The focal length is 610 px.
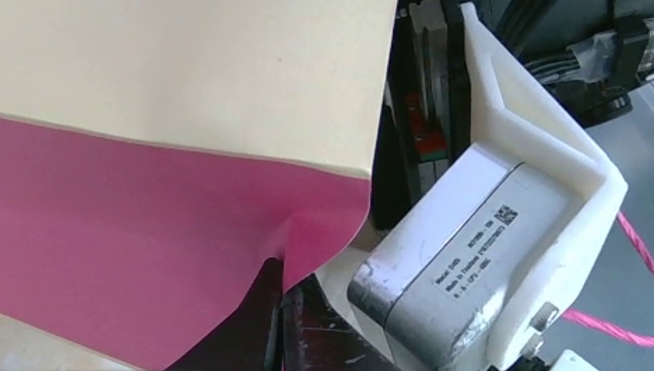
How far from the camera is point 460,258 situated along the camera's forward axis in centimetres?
10.7

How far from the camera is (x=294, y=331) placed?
97mm

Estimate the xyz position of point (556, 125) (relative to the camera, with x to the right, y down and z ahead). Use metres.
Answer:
(0.040, -0.011, 0.109)

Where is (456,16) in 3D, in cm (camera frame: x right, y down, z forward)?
(2.7, -3.5, 12.8)

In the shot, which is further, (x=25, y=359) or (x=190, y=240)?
(x=25, y=359)

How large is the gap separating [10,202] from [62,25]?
0.046m

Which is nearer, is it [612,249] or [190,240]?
[190,240]

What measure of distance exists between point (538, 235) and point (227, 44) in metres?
0.067

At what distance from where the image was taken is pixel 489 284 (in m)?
0.104

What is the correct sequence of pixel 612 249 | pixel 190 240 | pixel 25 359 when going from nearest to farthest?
pixel 190 240 → pixel 25 359 → pixel 612 249

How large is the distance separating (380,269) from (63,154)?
6.7 centimetres

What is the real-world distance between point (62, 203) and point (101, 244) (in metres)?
0.015

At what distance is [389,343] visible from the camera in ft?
0.358

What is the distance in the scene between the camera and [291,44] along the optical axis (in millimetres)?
114

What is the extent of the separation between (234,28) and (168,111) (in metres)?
0.021

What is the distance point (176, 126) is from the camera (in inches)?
4.27

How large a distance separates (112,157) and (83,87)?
0.049 ft

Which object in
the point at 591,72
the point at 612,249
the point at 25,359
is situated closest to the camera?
the point at 591,72

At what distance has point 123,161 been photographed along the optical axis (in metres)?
0.115

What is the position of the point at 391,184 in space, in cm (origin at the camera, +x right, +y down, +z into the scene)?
(2.0, 0.0, 19.6)

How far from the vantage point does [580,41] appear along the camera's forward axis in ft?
0.525

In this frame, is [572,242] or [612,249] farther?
[612,249]

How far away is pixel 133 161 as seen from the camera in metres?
0.114
